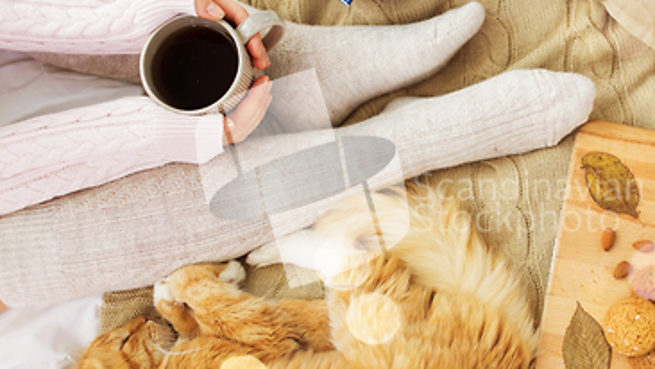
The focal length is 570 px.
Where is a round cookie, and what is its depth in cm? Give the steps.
Pixel: (634, 326)
Edges: (629, 298), (637, 355)
Size in the image = √((637 - 629)² + (355 - 298)²) = 58 px
Real size ≈ 4.7 cm
Depth = focal length · real size / size in the image = 570 · 4.7 / 58 = 46.2 cm
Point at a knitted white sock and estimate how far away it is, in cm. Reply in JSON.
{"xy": [190, 226], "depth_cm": 52.5}
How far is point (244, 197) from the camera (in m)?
0.534
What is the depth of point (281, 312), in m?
0.524
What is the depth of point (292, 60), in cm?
58.0
